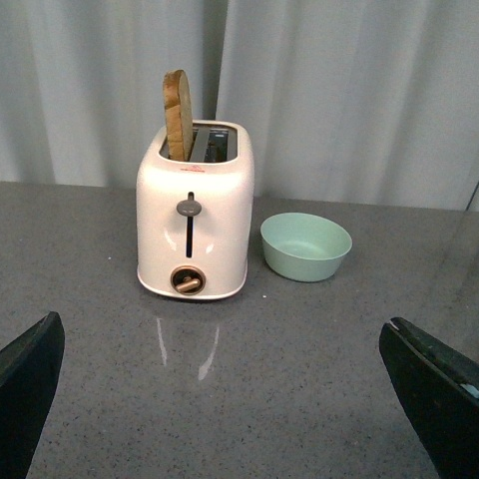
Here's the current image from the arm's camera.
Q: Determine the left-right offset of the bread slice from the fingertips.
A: 0.5 in to the left
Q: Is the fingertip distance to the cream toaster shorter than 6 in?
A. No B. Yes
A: A
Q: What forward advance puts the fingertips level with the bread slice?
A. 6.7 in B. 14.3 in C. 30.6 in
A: B
